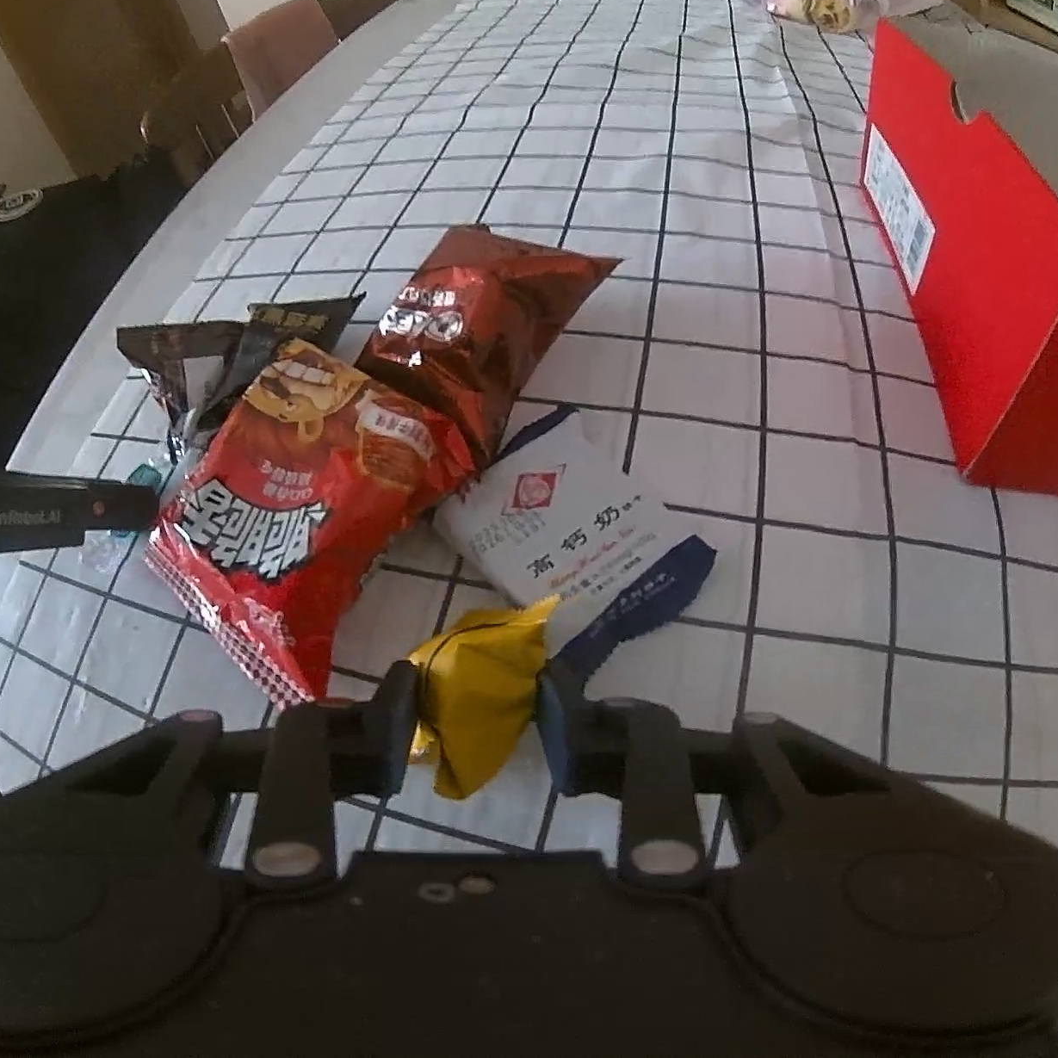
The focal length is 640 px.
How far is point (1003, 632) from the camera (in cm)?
15.7
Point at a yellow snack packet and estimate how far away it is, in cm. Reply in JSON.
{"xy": [475, 698], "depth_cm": 13.3}
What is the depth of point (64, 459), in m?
0.287
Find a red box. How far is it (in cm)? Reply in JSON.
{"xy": [968, 182], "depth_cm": 15.4}
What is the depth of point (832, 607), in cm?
17.7
